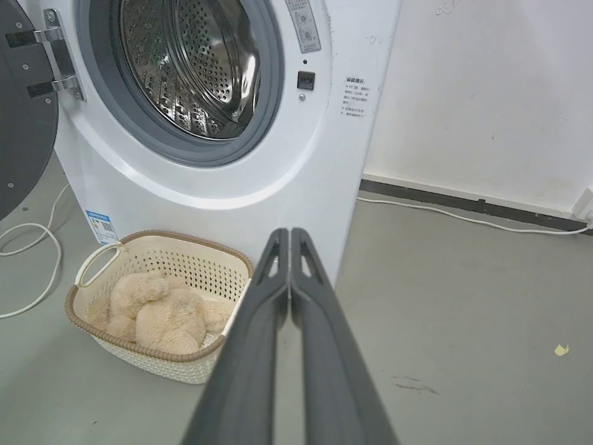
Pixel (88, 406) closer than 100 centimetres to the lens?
yes
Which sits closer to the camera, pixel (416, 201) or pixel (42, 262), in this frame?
pixel (42, 262)
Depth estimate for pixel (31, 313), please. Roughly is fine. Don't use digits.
sixty-three centimetres
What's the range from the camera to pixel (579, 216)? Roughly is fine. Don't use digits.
ninety-one centimetres
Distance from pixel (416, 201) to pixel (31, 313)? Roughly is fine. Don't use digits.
one hundred eleven centimetres
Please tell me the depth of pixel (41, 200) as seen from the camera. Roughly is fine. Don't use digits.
ninety-five centimetres
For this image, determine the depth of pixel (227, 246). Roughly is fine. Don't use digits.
sixty-two centimetres
